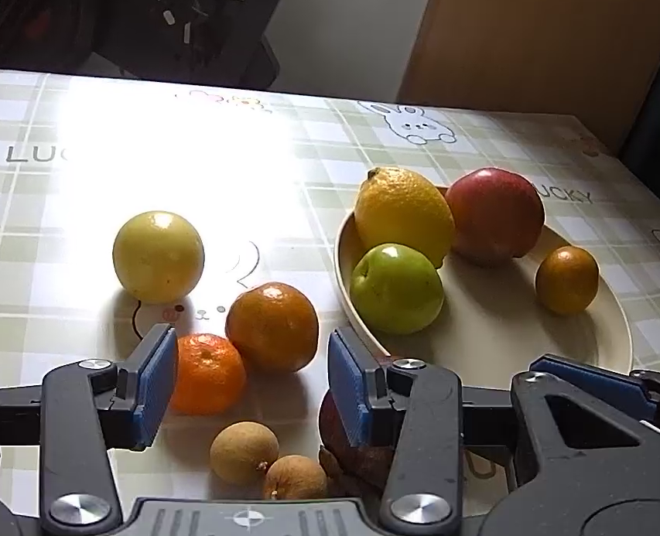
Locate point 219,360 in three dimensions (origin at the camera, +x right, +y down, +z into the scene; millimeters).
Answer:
(-45, 38, 233)

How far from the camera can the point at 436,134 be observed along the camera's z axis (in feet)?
1.717

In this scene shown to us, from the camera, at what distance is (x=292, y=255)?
340 millimetres

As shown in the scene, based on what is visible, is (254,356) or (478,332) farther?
(478,332)

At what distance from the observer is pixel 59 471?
68 mm

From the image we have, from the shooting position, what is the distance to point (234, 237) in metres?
0.339

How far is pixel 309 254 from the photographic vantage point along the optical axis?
346 mm

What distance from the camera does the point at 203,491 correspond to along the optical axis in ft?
0.712

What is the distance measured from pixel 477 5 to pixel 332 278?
467 millimetres

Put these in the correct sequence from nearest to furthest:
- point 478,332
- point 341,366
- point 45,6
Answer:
point 341,366, point 478,332, point 45,6

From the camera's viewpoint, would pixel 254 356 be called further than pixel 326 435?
Yes

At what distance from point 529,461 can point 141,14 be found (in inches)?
45.26

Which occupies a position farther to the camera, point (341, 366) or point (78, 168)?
point (78, 168)

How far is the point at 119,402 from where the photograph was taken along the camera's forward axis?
0.099m

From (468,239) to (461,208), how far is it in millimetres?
20

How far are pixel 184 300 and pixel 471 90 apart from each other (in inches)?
21.10

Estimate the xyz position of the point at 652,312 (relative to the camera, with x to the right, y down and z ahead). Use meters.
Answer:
(0.250, 0.041, 0.397)

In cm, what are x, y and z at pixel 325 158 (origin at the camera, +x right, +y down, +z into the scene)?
(-0.3, -8.3, 43.7)

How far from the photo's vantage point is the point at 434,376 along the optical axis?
0.107 metres

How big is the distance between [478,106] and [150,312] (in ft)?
1.845

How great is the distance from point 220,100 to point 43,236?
22.6cm

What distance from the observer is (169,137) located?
403 millimetres

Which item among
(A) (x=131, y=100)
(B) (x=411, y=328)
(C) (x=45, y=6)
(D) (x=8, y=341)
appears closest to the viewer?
(D) (x=8, y=341)
